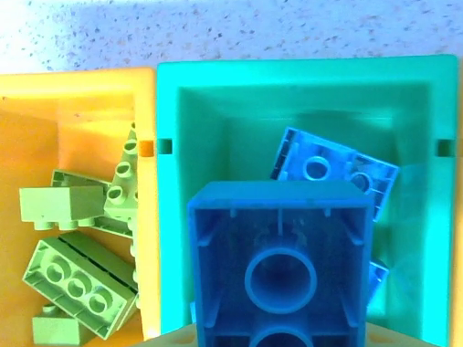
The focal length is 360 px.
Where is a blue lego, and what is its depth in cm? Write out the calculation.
Position in the image: (307, 156)
Edge pixels: (278, 149), (388, 194)
Size in the image = sqrt((388 - 278)**2 + (194 - 149)**2) = 119 px
Real size ~ 6.1 cm
Distance = focal length * real size / size in the image = 360 * 6.1 / 119 = 18.5 cm
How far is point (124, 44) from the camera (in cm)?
23.3
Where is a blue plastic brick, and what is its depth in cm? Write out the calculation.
Position in the image: (280, 249)
Edge pixels: (195, 300), (366, 300)
Size in the image = 366 - 195 = 171 px
Real size ~ 3.2 cm
Distance = focal length * real size / size in the image = 360 * 3.2 / 171 = 6.7 cm
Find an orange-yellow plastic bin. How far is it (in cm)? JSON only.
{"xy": [66, 120], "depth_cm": 22.8}
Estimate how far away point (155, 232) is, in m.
0.15
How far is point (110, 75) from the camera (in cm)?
15.5
